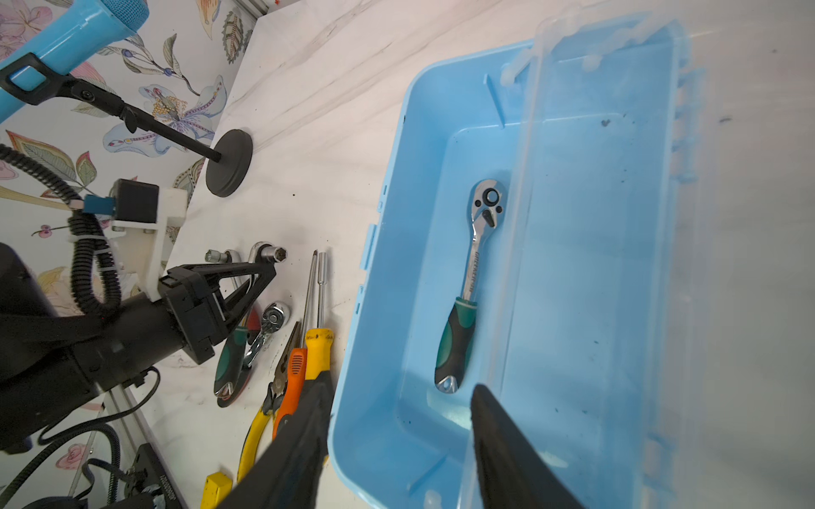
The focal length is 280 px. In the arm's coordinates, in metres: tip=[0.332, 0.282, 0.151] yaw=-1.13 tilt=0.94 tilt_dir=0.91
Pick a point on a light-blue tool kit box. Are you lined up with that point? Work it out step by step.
Light-blue tool kit box: at (567, 113)
Where the gripper would land if it went straight down: (493, 372)
Gap right in the picture ≈ 0.078 m
Gap up in the picture ≈ 0.170 m
Picture right, in the arm's axes = (cos(yaw), sin(yaw)) = (cos(-1.13), sin(-1.13)) = (0.427, -0.904)
Picture up, in the arm's axes = (-sin(yaw), cos(yaw)) = (0.904, 0.427)
Move = gap right × picture right + gap up × picture up = 0.078 × (0.427, -0.904) + 0.170 × (0.904, 0.427) = (0.187, 0.002) m
Target = tip + move = (0.332, 0.282) + (0.187, 0.002) = (0.519, 0.284) m
Length of the move = √(0.187² + 0.002²) = 0.187 m
Lined up (within 0.02 m)? 0.187 ≥ 0.02, so no
